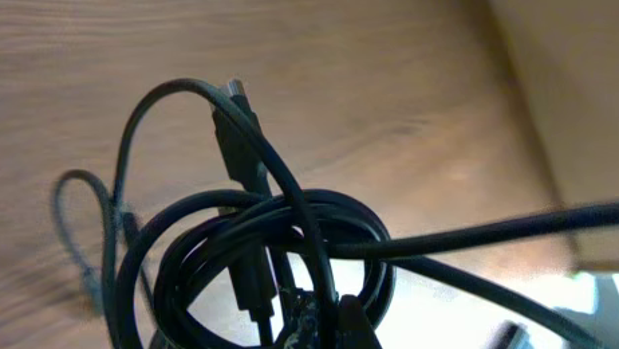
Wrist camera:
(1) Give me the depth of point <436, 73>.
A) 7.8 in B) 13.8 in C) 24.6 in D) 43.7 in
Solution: C
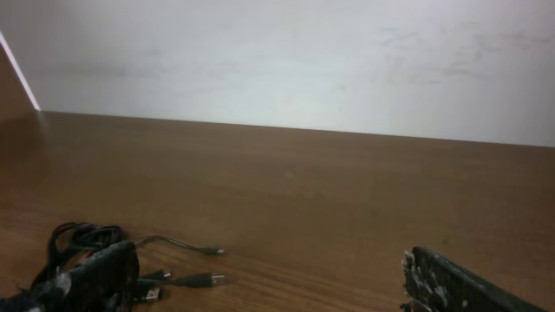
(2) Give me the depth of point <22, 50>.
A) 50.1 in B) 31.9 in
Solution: B
